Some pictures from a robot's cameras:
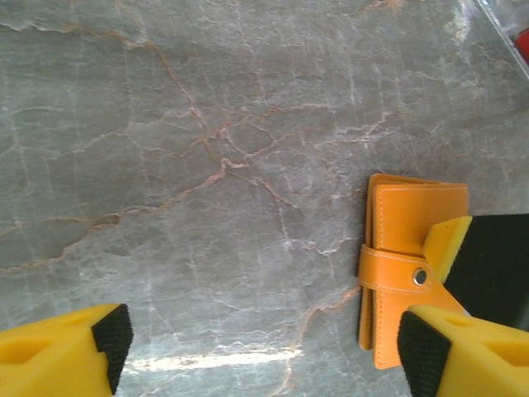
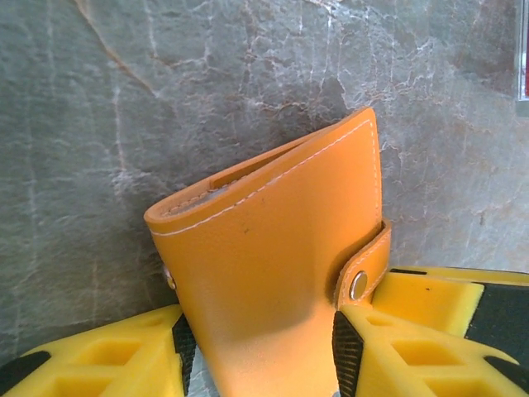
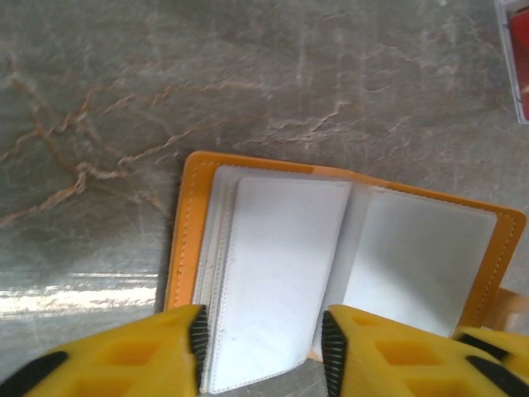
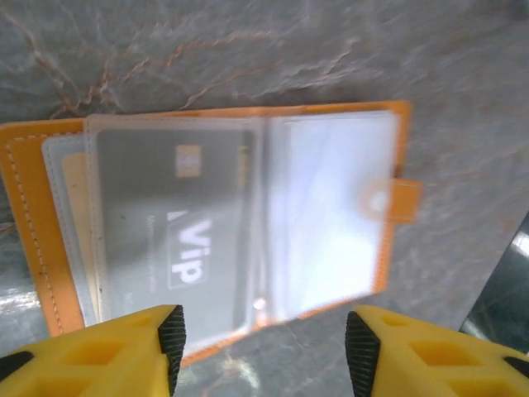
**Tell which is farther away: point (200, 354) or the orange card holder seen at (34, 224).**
point (200, 354)

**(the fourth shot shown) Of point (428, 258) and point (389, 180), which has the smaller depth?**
point (389, 180)

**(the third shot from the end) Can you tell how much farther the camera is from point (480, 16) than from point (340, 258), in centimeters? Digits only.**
5.5

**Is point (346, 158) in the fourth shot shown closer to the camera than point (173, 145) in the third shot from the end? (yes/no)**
No.

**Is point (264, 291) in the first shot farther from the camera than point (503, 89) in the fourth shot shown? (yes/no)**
No.

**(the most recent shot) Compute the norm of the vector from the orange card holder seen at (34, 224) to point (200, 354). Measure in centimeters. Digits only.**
9.1

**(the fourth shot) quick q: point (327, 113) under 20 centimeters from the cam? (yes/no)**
Yes.

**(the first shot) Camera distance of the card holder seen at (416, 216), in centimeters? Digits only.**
18.6

